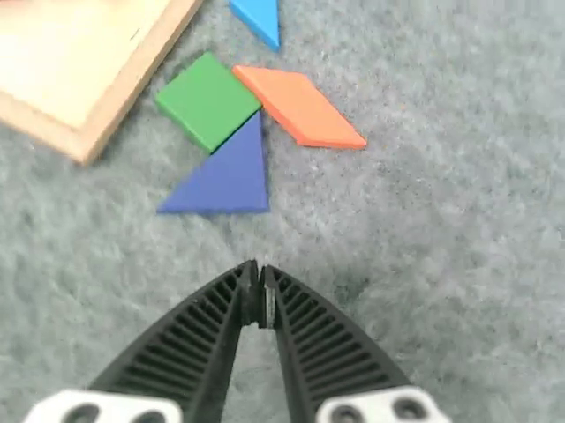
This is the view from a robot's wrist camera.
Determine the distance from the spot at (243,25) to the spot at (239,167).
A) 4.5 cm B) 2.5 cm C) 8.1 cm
C)
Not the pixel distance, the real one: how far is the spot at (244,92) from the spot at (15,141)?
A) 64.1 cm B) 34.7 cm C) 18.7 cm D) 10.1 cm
D)
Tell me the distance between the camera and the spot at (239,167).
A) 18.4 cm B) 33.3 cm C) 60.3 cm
A)
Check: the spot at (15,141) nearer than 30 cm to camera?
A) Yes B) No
A)
